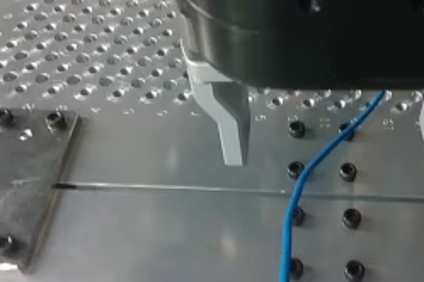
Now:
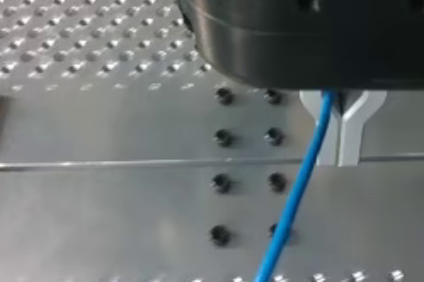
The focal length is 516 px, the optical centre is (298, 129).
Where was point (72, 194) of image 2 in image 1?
[145, 217]
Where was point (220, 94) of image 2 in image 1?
[293, 127]
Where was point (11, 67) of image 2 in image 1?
[89, 89]
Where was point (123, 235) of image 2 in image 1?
[195, 261]
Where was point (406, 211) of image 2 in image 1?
out of view
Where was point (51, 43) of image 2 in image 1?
[130, 70]
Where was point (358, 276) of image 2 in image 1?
out of view
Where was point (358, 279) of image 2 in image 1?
out of view
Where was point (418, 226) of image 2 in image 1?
out of view
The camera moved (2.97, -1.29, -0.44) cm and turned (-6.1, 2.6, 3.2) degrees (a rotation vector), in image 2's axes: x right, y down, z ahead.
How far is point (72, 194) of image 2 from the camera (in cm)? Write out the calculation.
Match in image 1: (145, 217)
Lens distortion: small
Corrected for the turn = (145, 217) rotated by (6.1, -2.6, -3.2) degrees = (125, 171)
Parallax in x = 125 - 72 = 53 px
Pixels from centre = 125 - 298 = -173 px
Depth = (focal length × move right - pixels from centre × move ahead) / parallax = (516 × 2.97 - (-173) × (-0.44)) / 53 = (1532.52 - 76.12) / 53 = 1456.4 / 53 = 27.5 cm
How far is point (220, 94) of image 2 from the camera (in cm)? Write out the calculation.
Match in image 1: (293, 127)
Lens distortion: small
Corrected for the turn = (293, 127) rotated by (6.1, -2.6, -3.2) degrees = (268, 73)
Parallax in x = 268 - 220 = 48 px
Pixels from centre = 268 - 298 = -30 px
Depth = (focal length × move right - pixels from centre × move ahead) / parallax = (516 × 2.97 - (-30) × (-0.44)) / 48 = (1532.52 - 13.2) / 48 = 1519.32 / 48 = 31.7 cm
